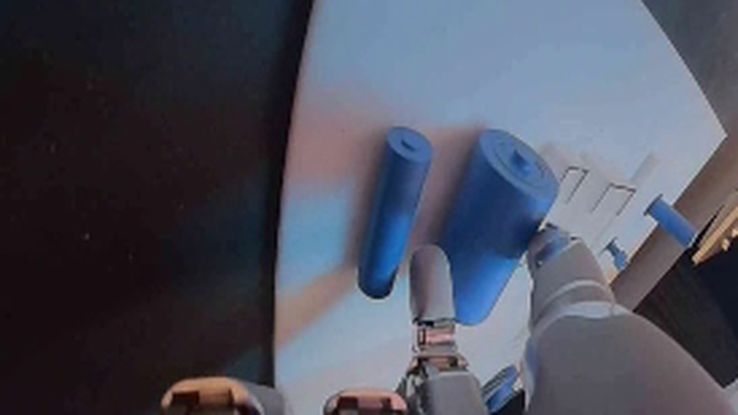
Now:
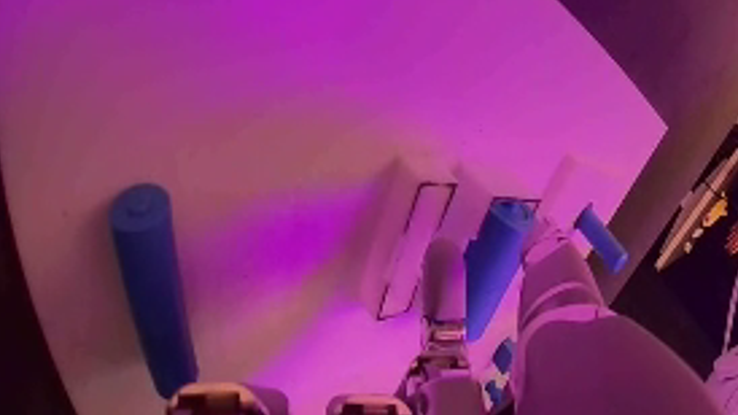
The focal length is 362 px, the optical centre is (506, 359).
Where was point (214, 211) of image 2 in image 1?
[432, 156]
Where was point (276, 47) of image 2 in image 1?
[504, 49]
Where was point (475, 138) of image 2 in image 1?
[597, 134]
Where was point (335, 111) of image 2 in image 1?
[524, 102]
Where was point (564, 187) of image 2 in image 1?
[645, 179]
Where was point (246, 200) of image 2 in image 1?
[453, 153]
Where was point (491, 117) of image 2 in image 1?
[610, 120]
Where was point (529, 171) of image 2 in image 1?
[624, 163]
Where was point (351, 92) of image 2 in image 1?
[536, 90]
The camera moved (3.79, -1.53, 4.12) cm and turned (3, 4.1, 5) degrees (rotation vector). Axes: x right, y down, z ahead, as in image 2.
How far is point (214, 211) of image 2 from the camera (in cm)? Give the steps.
Match in image 1: (432, 156)
Lens distortion: too large to triangulate
Depth ≈ 7.2 cm
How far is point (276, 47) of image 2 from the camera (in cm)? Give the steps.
Match in image 1: (504, 49)
Lens distortion: too large to triangulate
Depth ≈ 6.0 cm
